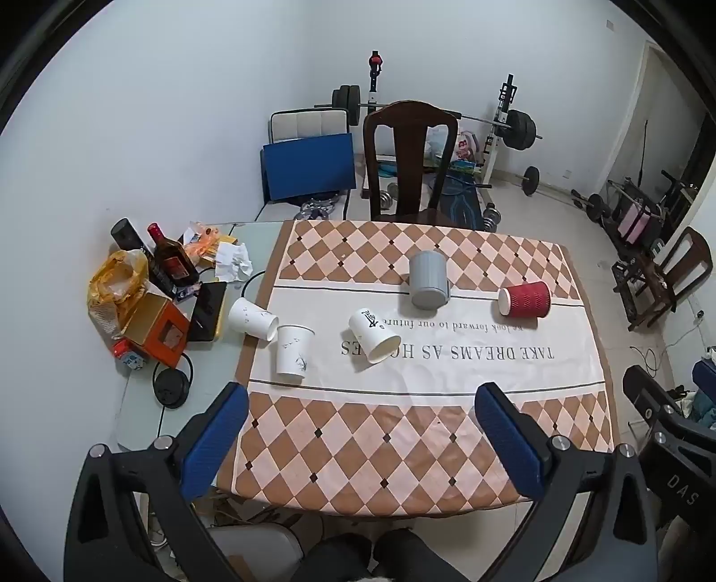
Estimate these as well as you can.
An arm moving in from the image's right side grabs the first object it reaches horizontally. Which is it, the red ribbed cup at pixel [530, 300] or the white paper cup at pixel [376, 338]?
the red ribbed cup
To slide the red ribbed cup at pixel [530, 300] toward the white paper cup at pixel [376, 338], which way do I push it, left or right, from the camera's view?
left
